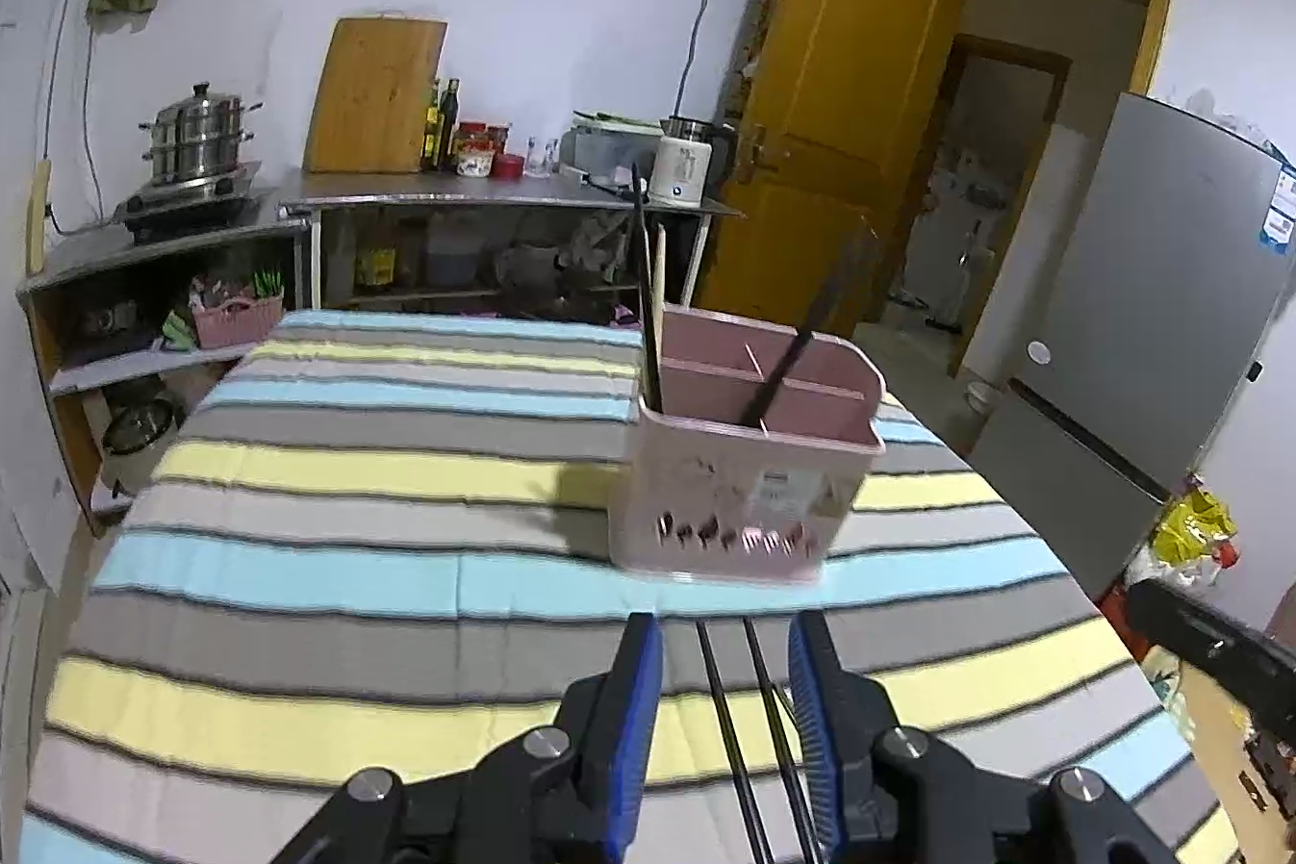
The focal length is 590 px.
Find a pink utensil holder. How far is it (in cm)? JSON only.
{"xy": [746, 478], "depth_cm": 33.5}
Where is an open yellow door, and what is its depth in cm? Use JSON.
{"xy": [855, 105], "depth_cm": 163.4}
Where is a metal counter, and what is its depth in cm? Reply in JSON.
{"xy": [498, 195], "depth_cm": 114.2}
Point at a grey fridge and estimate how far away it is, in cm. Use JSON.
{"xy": [1133, 316], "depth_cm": 99.3}
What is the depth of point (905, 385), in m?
2.83
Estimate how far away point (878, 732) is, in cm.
8.0
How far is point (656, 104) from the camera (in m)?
1.61
